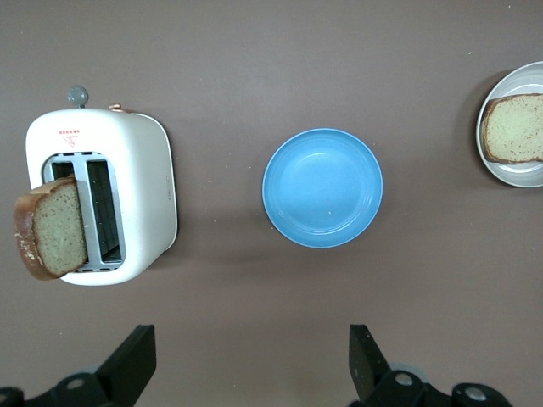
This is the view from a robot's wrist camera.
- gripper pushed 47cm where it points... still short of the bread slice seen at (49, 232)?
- no
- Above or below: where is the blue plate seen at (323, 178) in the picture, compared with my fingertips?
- above
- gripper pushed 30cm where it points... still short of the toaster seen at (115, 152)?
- no
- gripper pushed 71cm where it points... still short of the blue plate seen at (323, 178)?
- no
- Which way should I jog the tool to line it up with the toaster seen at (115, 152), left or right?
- left
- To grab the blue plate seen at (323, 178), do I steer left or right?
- right
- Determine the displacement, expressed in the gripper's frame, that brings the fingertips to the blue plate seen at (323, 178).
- right 92mm, then up 76mm, then forward 398mm
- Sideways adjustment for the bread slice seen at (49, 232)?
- left 233mm
